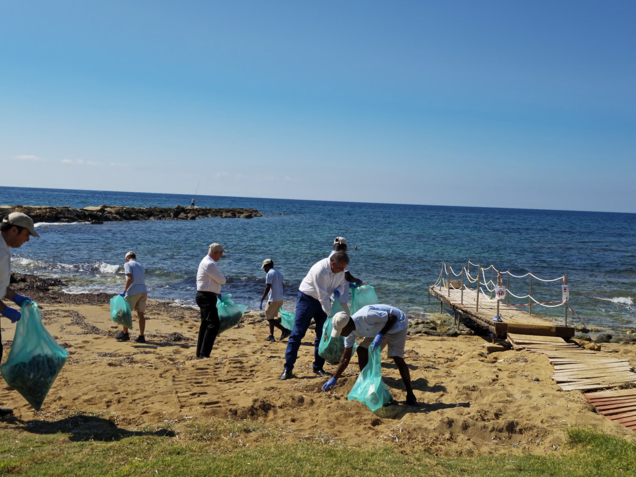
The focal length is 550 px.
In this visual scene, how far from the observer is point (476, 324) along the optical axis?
54.8 ft

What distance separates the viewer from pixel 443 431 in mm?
6068

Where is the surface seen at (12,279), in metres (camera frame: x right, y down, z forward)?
(-9.43, 1.30, 17.71)

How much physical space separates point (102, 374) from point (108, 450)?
333cm

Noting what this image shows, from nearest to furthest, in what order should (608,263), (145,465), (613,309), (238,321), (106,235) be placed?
(145,465), (238,321), (613,309), (608,263), (106,235)

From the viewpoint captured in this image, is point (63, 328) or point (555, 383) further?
point (63, 328)

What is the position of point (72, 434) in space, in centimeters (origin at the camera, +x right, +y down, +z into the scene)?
(-234, 188, 540)

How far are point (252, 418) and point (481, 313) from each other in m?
9.92

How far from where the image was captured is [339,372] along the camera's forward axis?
6860 millimetres

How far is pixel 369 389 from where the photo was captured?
6532 mm

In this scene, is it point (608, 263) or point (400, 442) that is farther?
point (608, 263)

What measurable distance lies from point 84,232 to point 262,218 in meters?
36.4

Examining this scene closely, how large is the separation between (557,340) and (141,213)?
184 feet

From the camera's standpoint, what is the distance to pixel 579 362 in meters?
9.03

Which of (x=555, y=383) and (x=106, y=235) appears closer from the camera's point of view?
(x=555, y=383)

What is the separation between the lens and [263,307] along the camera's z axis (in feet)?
38.1

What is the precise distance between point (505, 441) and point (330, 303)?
302 centimetres

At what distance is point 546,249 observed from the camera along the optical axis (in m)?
44.4

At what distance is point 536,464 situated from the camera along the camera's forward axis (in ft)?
16.8

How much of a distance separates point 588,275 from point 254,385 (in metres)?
26.3

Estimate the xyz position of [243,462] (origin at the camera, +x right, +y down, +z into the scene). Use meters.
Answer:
(-0.62, 1.89, 4.64)

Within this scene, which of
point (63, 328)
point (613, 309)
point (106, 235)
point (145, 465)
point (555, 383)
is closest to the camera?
point (145, 465)

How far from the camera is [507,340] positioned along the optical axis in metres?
12.1
